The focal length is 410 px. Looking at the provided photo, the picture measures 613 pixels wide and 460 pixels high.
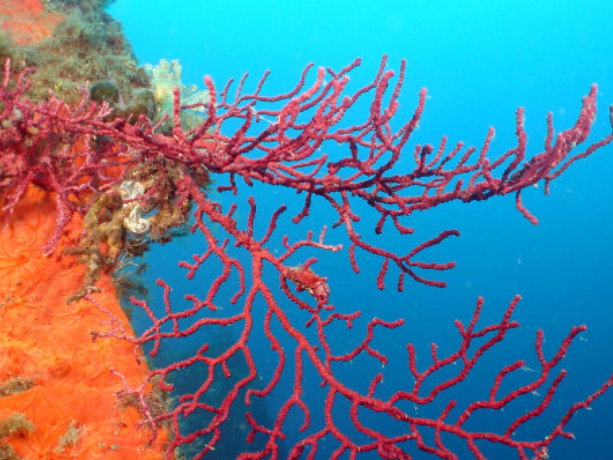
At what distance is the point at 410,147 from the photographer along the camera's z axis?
3653 cm

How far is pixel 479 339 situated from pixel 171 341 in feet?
87.8

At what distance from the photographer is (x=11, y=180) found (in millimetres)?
3560

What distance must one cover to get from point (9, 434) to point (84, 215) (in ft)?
6.74

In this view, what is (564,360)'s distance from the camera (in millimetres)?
29489

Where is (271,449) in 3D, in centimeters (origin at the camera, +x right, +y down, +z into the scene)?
(-22, 139, 252)

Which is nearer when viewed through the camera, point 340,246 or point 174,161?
point 340,246

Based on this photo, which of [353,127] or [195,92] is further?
[195,92]

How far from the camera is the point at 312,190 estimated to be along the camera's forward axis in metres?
3.17

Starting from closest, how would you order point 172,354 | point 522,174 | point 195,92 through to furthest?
point 522,174 → point 195,92 → point 172,354

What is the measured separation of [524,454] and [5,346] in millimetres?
4031

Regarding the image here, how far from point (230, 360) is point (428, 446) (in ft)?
39.1

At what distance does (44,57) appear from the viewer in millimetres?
4611

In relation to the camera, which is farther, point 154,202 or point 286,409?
point 154,202

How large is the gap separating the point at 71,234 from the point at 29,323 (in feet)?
3.13

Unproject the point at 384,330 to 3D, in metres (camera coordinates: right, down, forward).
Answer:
(5.94, 7.78, 31.47)

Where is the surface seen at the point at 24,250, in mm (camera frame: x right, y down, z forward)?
(-2749, 198, 3778)

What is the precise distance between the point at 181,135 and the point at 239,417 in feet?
39.6

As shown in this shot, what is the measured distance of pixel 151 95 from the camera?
435cm

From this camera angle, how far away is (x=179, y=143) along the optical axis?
9.85 ft

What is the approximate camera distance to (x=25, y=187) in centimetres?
321

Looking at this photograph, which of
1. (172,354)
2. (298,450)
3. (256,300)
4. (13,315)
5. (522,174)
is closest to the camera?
(298,450)

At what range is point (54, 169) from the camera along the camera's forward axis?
3.44m
